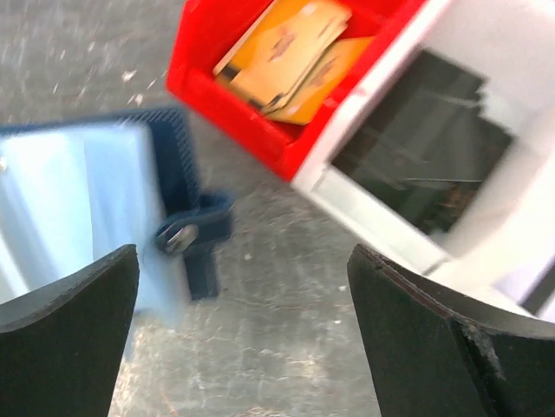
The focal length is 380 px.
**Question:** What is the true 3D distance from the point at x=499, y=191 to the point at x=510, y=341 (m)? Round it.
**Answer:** approx 0.22m

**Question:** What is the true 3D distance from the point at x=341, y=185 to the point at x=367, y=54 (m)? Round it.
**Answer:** approx 0.08m

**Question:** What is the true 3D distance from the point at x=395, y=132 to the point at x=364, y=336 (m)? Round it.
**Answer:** approx 0.19m

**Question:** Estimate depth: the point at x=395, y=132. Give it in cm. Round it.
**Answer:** Its depth is about 28cm.

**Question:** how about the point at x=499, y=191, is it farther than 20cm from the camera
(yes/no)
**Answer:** yes

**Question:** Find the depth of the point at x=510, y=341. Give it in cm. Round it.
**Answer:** Somewhere near 6cm.

